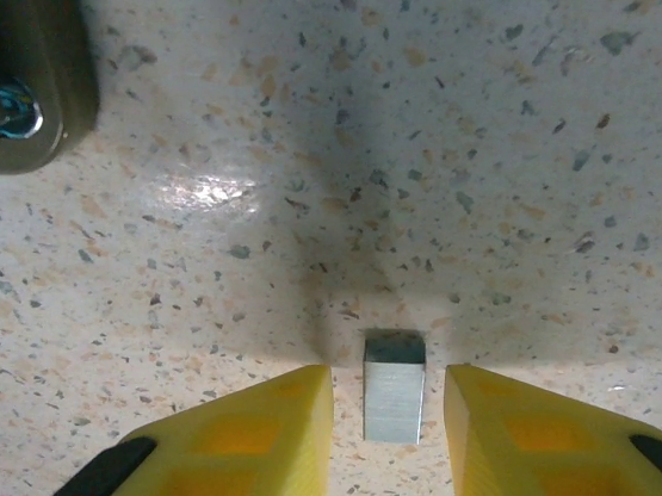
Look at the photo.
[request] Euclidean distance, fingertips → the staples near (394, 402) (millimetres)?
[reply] 10mm
